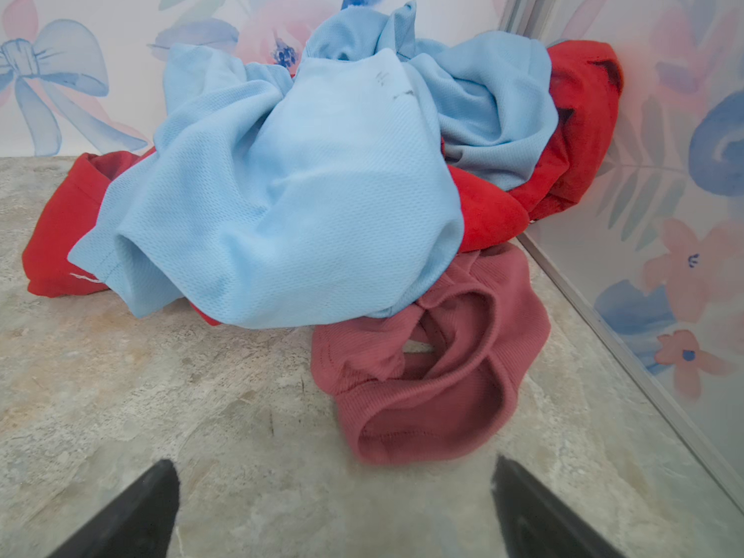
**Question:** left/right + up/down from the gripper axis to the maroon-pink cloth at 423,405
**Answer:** Right by 4.7 cm, down by 5.0 cm

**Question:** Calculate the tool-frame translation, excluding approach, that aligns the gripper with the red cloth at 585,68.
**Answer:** Right by 19.2 cm, up by 11.3 cm

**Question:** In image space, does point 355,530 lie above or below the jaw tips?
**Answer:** Below

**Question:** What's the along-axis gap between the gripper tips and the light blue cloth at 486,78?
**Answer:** 23.6 cm

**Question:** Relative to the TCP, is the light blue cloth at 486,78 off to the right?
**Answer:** Yes

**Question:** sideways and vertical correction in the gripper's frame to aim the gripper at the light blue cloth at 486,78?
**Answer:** Right by 11.5 cm, up by 10.6 cm

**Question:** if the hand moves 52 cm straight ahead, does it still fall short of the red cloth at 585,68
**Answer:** No

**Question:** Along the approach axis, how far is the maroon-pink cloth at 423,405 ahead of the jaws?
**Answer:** 7.5 cm

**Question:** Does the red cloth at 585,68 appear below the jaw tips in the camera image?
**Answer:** No

